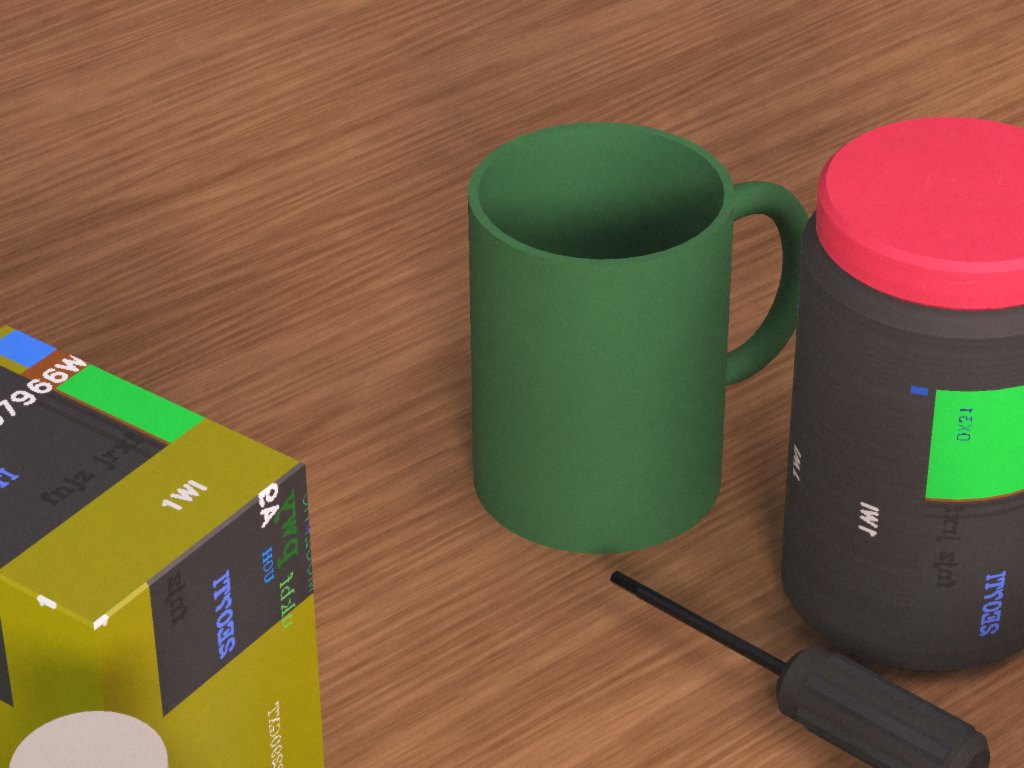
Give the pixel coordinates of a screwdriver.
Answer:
(847,701)

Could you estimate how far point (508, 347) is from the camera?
81.7cm

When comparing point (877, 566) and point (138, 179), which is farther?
point (138, 179)

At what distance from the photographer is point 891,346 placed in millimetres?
737

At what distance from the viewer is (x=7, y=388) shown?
2.113 feet

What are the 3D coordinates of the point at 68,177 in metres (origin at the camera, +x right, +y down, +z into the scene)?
(-0.160, -0.074, 1.021)

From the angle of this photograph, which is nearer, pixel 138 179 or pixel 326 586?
pixel 326 586

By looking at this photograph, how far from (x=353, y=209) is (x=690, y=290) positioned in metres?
0.229

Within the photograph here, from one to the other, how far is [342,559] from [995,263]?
23.0cm

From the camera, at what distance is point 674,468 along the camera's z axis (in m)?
0.838

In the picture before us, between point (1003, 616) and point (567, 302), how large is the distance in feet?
0.492

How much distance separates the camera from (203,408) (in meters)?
0.908

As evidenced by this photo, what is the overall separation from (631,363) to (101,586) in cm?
25.5

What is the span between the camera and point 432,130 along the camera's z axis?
1.046 metres

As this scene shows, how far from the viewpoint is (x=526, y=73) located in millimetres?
1079

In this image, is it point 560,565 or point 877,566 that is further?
point 560,565

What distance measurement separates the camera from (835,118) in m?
1.051

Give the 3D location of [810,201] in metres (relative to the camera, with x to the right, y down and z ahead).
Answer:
(0.106, -0.065, 1.005)
